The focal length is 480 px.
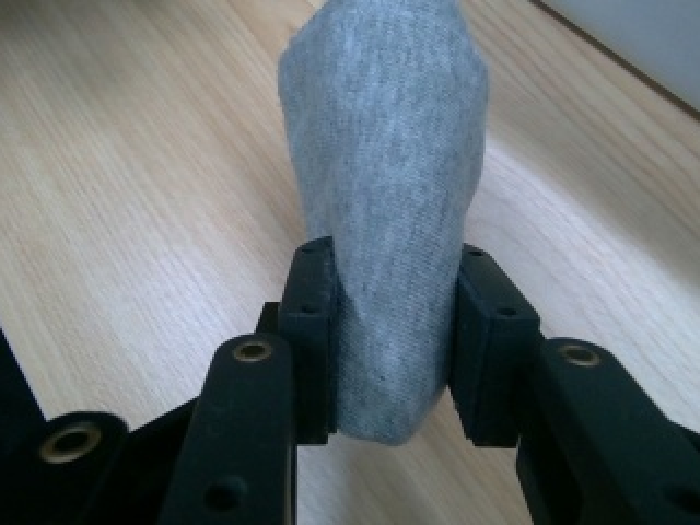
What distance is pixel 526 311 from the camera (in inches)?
2.97

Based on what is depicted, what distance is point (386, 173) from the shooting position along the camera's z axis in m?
0.08

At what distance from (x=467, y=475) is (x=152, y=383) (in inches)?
3.72

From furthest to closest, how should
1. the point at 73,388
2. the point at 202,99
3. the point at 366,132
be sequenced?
the point at 202,99
the point at 73,388
the point at 366,132

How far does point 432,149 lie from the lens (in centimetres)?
7.9

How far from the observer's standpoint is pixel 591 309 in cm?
13.3

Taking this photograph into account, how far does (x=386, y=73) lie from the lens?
78mm

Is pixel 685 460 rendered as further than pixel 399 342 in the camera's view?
No

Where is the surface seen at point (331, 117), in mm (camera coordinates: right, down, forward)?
(-3, -26, 84)

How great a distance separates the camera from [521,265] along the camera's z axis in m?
0.14

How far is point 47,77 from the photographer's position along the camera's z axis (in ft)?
0.60

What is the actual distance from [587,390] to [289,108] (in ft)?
0.24

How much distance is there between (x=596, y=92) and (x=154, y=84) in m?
0.15

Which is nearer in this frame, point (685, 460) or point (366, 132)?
point (685, 460)

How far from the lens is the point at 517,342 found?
7.5cm

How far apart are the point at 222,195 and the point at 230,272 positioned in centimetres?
2.7

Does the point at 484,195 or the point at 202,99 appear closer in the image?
the point at 484,195

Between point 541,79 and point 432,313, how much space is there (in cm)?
10.9

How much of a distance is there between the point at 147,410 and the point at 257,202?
72 mm

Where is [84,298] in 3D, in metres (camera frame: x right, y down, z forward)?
(-0.086, 0.012, 0.154)

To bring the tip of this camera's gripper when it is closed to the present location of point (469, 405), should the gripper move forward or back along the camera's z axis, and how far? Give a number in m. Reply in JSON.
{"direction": "back", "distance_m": 0.031}

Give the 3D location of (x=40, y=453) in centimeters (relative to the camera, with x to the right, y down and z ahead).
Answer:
(-3.6, 2.2, 5.5)

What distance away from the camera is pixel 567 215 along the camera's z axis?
14.1 cm

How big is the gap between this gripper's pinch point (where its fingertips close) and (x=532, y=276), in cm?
5.1

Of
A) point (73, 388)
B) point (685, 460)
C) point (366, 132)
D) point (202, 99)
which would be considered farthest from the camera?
point (202, 99)

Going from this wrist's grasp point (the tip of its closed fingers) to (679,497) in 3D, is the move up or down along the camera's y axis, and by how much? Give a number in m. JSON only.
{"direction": "down", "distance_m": 0.017}

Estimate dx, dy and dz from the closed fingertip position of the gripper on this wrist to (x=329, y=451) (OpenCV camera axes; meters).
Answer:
(-0.014, 0.046, 0.019)
